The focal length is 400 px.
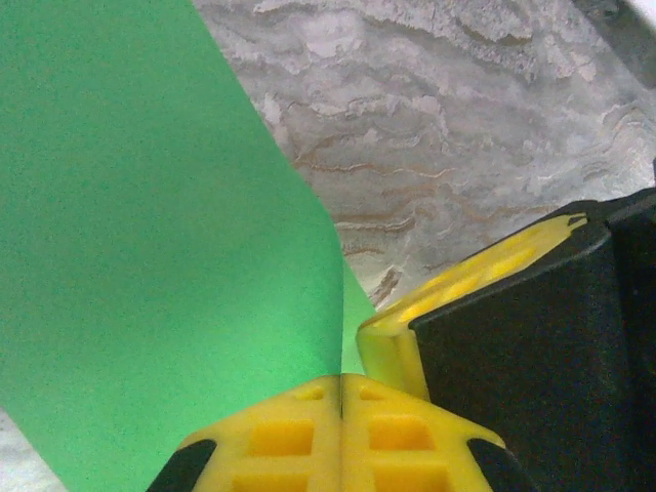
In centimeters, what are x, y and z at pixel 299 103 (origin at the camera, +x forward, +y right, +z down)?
(13.4, -1.1, -4.8)

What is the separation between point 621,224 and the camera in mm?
64

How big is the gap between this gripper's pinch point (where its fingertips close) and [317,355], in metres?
0.04

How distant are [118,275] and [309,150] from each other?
7.0cm

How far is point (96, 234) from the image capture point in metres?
0.11

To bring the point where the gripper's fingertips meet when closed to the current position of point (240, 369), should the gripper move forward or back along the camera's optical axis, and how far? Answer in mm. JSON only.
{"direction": "forward", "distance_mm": 29}

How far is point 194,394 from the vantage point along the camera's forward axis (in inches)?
4.61

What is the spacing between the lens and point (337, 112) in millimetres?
139

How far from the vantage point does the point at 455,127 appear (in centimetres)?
15.7

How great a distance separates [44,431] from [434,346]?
0.10 meters

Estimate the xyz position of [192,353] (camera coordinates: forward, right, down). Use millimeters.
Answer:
(118, -41, 31)

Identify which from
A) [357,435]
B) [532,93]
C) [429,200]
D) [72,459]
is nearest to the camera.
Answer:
[357,435]

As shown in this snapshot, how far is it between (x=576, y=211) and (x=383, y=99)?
0.08 m

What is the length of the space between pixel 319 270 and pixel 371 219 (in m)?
0.03

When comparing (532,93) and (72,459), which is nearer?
(72,459)

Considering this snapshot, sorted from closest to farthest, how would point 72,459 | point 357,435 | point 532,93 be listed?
1. point 357,435
2. point 72,459
3. point 532,93

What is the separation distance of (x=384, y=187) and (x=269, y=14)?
69 millimetres

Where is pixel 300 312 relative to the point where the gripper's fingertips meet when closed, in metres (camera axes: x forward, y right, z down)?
(0.037, -0.012, -0.014)

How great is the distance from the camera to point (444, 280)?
11.0 centimetres

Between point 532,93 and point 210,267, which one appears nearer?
point 210,267

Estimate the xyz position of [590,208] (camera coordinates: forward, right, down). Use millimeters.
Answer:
(89, 58, -9)

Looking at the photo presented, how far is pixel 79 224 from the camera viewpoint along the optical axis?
11.0 centimetres

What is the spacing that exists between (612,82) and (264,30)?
6.61 inches

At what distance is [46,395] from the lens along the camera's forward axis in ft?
0.34

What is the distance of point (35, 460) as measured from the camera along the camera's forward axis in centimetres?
10.4

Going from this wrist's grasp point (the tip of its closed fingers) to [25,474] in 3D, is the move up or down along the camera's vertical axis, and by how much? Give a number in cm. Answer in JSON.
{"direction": "down", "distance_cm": 2.4}
